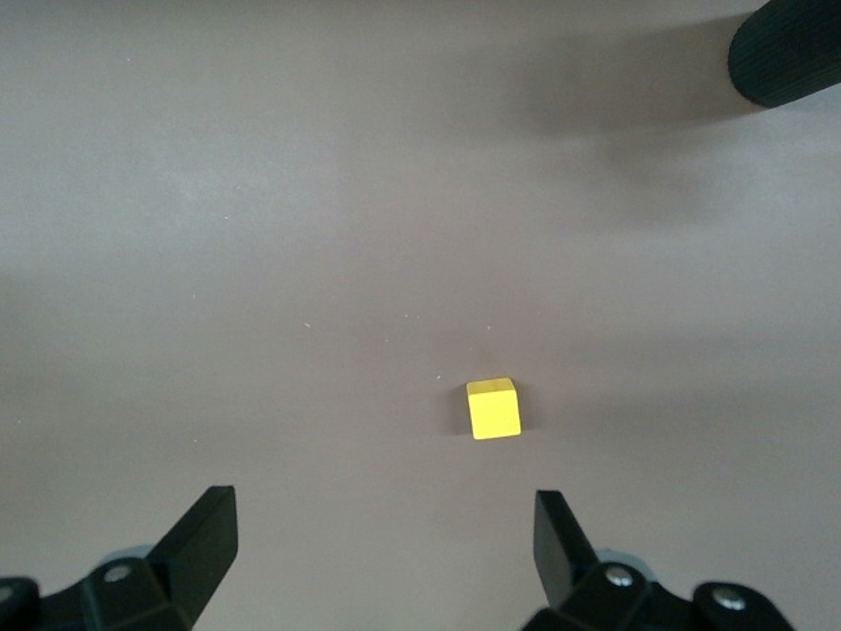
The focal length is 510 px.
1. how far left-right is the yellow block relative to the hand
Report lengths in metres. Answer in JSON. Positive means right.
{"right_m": 0.084}
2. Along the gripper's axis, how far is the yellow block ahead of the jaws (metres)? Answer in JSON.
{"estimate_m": 0.350}
